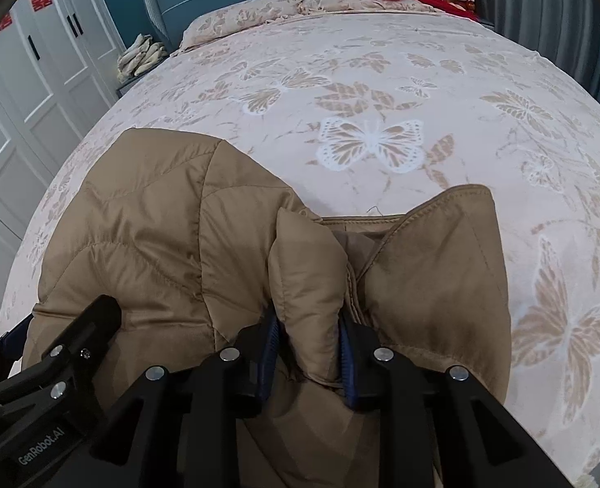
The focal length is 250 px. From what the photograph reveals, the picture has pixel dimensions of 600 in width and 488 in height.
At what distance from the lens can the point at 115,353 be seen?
3.38 inches

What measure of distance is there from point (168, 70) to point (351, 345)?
112.8 cm

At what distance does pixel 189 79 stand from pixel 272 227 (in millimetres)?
659

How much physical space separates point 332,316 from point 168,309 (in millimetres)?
73

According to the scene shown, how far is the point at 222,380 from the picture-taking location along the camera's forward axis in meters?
0.063

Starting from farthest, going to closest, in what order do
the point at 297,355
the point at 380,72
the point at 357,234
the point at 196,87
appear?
1. the point at 196,87
2. the point at 380,72
3. the point at 357,234
4. the point at 297,355

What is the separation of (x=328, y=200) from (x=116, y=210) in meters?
0.148

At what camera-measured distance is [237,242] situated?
113 mm

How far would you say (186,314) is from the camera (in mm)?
103

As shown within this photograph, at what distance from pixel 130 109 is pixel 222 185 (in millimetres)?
732

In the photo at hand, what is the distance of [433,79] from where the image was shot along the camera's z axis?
285 millimetres

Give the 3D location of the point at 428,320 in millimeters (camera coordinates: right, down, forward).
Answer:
(51, 31, 88)

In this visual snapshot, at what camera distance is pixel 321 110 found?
0.887 ft

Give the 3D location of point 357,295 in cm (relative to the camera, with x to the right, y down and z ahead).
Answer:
(2.6, 2.4, 11.4)

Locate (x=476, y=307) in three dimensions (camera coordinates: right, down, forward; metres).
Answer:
(0.067, 0.024, 0.077)

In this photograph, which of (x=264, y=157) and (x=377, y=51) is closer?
(x=264, y=157)

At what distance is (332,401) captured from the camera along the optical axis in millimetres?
85

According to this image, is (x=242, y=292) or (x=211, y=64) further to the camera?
(x=211, y=64)

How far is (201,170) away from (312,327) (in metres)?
0.091

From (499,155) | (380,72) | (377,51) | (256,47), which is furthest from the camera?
(256,47)

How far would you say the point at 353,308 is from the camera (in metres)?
0.106

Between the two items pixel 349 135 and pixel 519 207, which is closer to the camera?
pixel 519 207

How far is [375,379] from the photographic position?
0.066 meters
